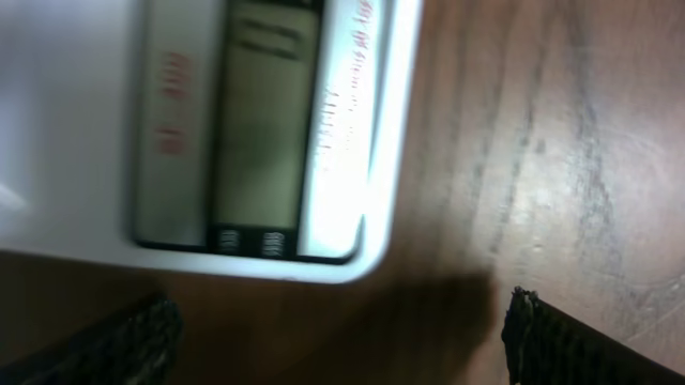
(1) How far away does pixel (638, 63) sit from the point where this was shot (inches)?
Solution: I'd estimate 3.8 in.
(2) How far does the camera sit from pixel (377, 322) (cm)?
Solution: It's 10.6 cm away.
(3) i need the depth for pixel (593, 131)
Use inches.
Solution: Its depth is about 3.9 in.
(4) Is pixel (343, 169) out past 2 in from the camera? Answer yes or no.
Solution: yes
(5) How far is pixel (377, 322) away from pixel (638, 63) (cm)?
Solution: Straight line: 10.6 cm.
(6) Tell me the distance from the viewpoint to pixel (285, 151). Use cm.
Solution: It's roughly 8.3 cm from the lens.
